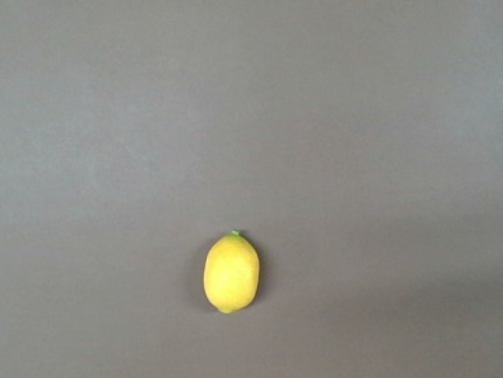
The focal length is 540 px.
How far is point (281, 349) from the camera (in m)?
0.67
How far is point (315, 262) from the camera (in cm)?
65.4
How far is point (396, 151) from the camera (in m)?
0.64
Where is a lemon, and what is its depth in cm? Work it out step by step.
Location: (234, 263)
Endpoints: (231, 231), (231, 311)
Apparent span = 311 - 231 = 80 px
Physical span ~ 9.0 cm
Depth = focal length * physical span / apparent span = 540 * 9.0 / 80 = 60.8 cm
